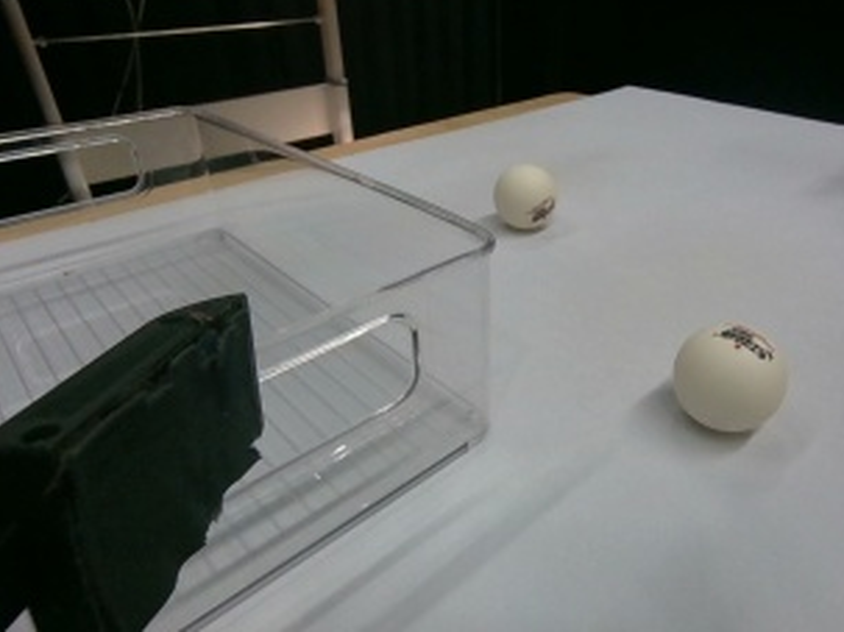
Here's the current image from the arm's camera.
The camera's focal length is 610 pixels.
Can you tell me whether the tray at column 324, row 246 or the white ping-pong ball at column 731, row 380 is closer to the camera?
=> white ping-pong ball
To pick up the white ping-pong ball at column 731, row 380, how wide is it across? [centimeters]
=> 3.7
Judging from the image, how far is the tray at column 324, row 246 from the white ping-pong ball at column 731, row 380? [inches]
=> 7.4
